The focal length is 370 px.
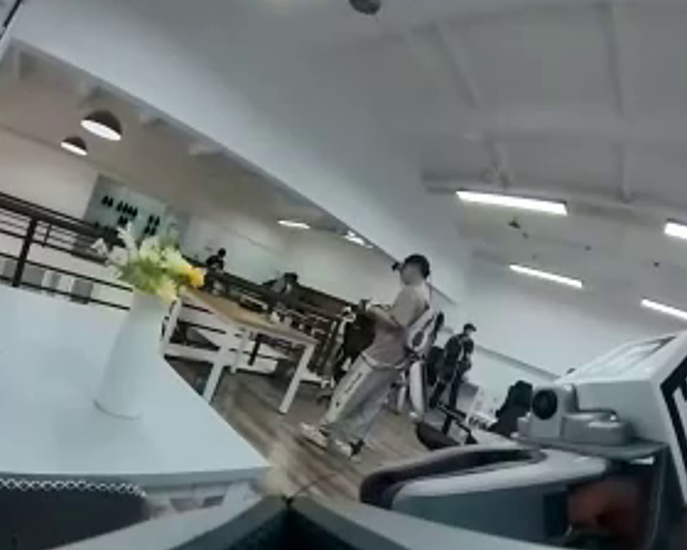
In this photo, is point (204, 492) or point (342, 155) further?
point (342, 155)

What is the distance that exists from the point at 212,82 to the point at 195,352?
2.590 meters

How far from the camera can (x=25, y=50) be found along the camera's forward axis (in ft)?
6.603

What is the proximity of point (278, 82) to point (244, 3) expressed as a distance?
2.718 feet

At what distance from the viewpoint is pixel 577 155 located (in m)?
3.751

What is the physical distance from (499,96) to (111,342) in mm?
3961

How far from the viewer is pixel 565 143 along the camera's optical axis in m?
3.675

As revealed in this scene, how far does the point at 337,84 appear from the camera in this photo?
403.5 cm

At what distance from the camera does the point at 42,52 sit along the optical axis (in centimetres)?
203.7

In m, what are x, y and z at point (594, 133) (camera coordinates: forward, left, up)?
(3.288, -2.462, 1.401)

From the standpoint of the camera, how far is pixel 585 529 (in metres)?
0.125

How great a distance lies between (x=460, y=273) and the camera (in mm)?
6157

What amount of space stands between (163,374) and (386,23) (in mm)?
3521

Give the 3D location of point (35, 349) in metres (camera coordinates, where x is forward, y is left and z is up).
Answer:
(0.638, 0.676, -0.153)

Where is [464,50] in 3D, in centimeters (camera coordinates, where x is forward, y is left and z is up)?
(315.1, -113.8, 204.5)

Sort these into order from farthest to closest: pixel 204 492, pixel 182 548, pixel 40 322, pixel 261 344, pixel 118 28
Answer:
pixel 261 344 → pixel 118 28 → pixel 40 322 → pixel 204 492 → pixel 182 548

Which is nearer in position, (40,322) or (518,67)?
(40,322)

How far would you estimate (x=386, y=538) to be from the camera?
7.2 cm

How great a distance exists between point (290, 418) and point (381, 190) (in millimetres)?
3144

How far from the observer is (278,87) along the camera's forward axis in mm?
3549

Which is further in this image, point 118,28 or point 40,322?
point 118,28

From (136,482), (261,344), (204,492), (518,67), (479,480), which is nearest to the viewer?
(479,480)

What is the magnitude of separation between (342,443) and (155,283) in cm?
265.9
